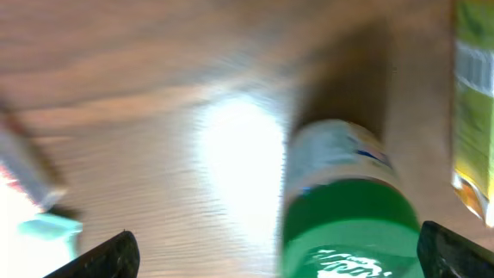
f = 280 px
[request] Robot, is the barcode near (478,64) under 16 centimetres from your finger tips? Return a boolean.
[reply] true
